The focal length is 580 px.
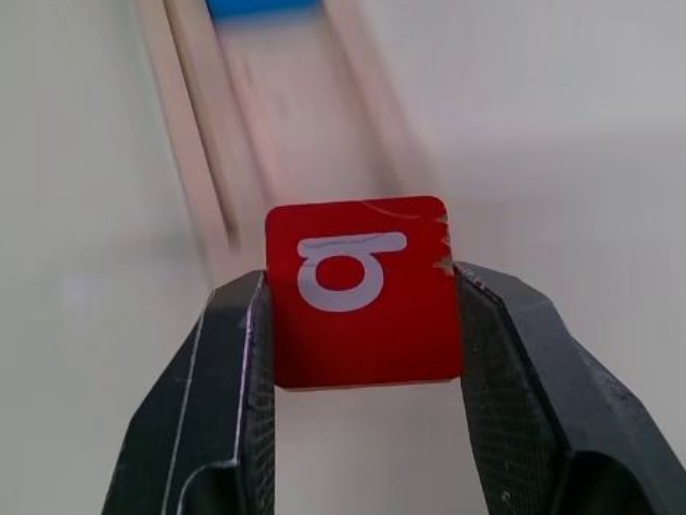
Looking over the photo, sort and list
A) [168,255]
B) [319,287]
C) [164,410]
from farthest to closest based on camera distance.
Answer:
1. [168,255]
2. [319,287]
3. [164,410]

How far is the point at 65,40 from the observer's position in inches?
5.79

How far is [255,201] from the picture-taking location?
13.8cm

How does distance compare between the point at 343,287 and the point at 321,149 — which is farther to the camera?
the point at 321,149

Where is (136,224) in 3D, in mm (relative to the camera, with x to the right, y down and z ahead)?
(-49, -8, 134)

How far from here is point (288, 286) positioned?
0.330ft

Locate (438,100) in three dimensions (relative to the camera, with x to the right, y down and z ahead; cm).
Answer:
(2.5, -4.2, 15.5)

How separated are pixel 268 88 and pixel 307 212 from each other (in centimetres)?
5.7

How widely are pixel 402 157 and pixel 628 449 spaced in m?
0.100

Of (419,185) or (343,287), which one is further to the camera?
(419,185)

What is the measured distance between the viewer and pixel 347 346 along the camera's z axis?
9.7 centimetres

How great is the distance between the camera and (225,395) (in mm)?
65

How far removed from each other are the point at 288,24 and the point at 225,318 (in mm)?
105

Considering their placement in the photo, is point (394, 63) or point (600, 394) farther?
point (394, 63)

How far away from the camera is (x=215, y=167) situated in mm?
140

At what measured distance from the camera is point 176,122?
5.64 inches

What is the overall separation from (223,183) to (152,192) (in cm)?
1.7

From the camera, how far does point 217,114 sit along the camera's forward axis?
144 millimetres

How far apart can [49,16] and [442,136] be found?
0.362ft

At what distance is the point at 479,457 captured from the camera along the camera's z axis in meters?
0.087

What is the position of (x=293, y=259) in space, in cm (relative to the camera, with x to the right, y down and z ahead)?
(-0.9, 0.0, 10.2)

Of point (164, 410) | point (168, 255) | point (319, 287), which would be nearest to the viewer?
point (164, 410)
